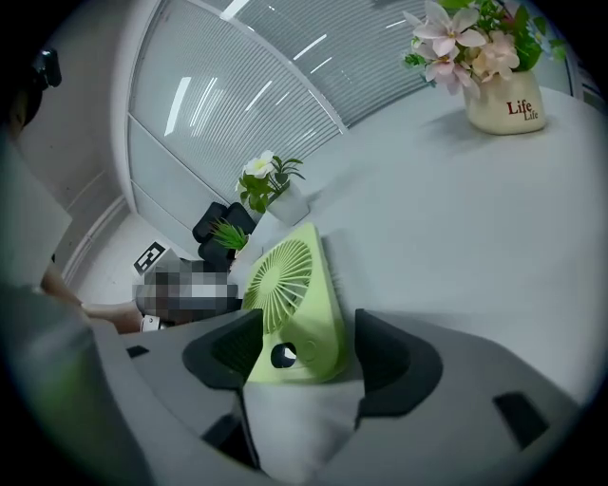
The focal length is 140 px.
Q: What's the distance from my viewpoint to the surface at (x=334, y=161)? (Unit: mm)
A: 388 mm
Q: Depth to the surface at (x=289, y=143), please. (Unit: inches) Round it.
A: 29 in
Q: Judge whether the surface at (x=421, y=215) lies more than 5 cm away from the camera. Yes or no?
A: yes
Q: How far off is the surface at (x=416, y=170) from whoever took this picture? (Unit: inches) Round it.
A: 6 in
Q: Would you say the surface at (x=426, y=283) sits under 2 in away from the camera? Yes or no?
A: no
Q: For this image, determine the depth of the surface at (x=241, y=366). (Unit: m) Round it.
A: 0.06 m
